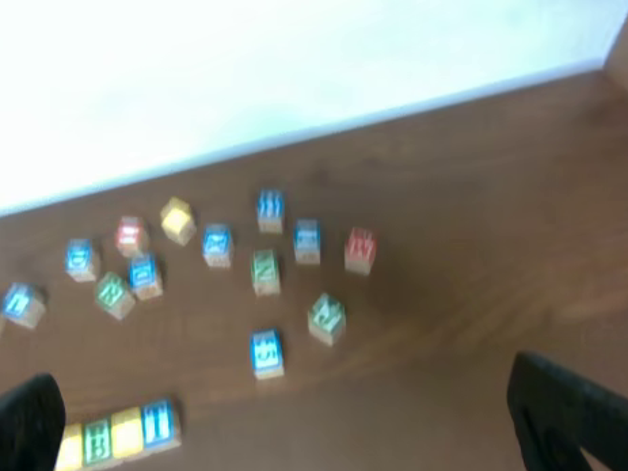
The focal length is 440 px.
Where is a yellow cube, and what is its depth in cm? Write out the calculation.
Pixel: (128, 435)
Opposite edges: (124, 410), (129, 456)
Span in the image = √((129 − 124)² + (456 − 410)²) = 46 px
Real span ≈ 4.3 cm
Depth = focal length × real span ÷ span in the image = 440 × 4.3 ÷ 46 = 41.1 cm
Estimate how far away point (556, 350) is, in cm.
45.2
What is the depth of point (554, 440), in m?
0.08
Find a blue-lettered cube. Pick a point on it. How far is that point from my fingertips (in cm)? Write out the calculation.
Where the fingertips would meet: pixel (271, 403), depth ≈ 9.5 cm
Blue-lettered cube: pixel (22, 303), depth ≈ 52.7 cm
Ahead = object depth − fingertip depth = 52.7 − 9.5 = 43.2 cm
Right of the fingertips ≈ -30.1 cm
Down from the fingertips ≈ 3.9 cm
Straight-line distance = √(ahead² + right² + down²) = √(43.2² + (-30.1)² + 3.9²) = 52.8 cm
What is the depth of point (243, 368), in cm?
48.1
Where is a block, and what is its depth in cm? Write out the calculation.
Pixel: (266, 350)
Opposite edges: (263, 332), (269, 376)
Span in the image = √((269 − 263)² + (376 − 332)²) = 44 px
Real span ≈ 4.5 cm
Depth = focal length × real span ÷ span in the image = 440 × 4.5 ÷ 44 = 45.0 cm
